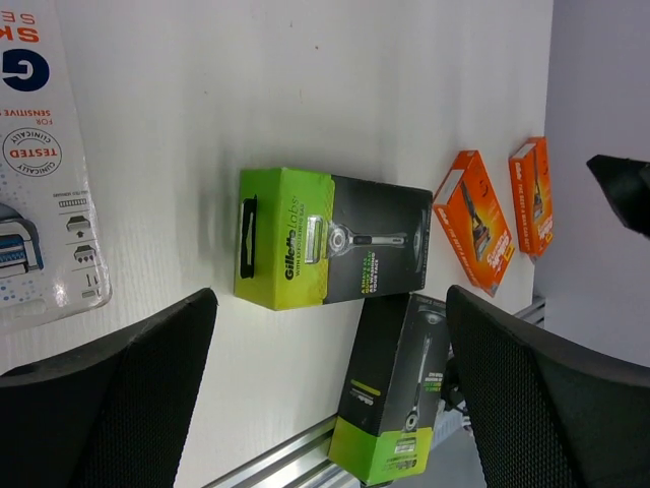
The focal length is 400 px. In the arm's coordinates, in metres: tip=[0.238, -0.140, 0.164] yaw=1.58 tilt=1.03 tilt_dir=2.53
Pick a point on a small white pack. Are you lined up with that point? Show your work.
Small white pack: at (53, 266)
Spot straight below the gripper: (163, 256)
Gap right in the image ≈ -0.064 m
Gap up in the image ≈ 0.003 m
Image right, in the arm's axes = (cos(yaw), sin(yaw)) = (cos(1.58), sin(1.58)) = (-0.009, 1.000)
Image up, in the arm's axes = (-sin(yaw), cos(yaw)) = (-1.000, -0.009)
Move = gap right · image right + gap up · image up = -0.064 · (-0.009, 1.000) + 0.003 · (-1.000, -0.009) = (-0.002, -0.064) m
New position = tip + move = (0.238, -0.140) + (-0.002, -0.064) = (0.236, -0.204) m
Length of the move = √((-0.002)² + (-0.064)²) = 0.064 m
Lined up (within 0.02 m)? 0.064 ≥ 0.02, so no
